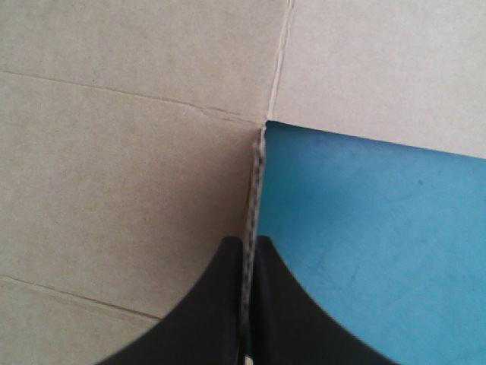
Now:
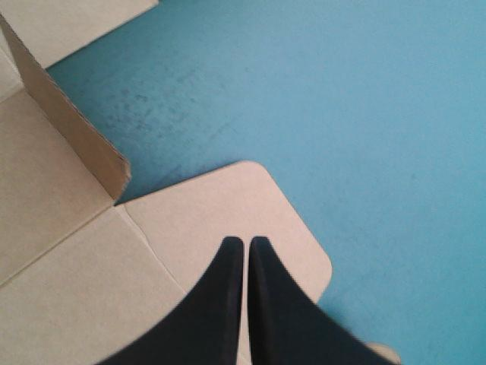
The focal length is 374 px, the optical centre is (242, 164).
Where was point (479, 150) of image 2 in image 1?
out of view
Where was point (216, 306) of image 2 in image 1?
on the gripper
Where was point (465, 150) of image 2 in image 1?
out of view
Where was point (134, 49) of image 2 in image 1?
out of view
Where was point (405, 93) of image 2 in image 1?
out of view
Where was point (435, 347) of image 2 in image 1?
out of view
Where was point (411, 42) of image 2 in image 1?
out of view
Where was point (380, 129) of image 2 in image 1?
out of view
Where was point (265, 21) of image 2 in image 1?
out of view
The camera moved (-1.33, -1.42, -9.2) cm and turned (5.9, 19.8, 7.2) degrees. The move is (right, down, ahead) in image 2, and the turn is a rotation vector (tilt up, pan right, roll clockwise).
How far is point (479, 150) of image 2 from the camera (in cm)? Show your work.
Same point in image 1: out of view, so can't triangulate
Estimated depth ≈ 33.9 cm
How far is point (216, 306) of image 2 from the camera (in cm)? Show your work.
Same point in image 1: it moves with the camera, so can't triangulate
Estimated depth ≈ 7.9 cm
